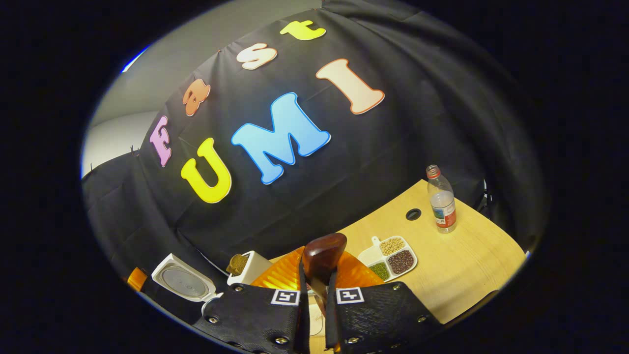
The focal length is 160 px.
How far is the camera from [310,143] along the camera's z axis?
0.605m

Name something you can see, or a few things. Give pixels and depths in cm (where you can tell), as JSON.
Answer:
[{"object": "wooden table", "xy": [471, 275]}, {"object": "white chopstick holder", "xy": [248, 268], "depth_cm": 45.7}, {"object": "water bottle", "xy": [441, 199]}, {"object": "wooden spoon", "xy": [323, 251], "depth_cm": 8.6}]

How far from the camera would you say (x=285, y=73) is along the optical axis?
0.530m

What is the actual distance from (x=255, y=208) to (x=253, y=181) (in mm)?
149

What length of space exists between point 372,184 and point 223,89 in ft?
2.857

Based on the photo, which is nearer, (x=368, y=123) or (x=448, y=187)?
(x=448, y=187)

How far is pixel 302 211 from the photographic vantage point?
26.88 inches

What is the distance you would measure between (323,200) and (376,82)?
2.025 feet

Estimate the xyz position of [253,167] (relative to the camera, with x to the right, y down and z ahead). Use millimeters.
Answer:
(-272, -61, 648)

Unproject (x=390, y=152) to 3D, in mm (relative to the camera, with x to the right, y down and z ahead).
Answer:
(303, -127, 582)

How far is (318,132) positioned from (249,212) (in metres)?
0.522

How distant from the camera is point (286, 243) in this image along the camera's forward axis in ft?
2.421

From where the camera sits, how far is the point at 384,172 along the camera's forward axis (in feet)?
1.994

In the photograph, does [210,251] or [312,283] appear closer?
[312,283]

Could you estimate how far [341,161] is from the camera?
0.611 metres

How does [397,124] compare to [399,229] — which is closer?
[399,229]

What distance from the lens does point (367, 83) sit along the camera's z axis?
510 millimetres

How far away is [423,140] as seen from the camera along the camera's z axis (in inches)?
21.23
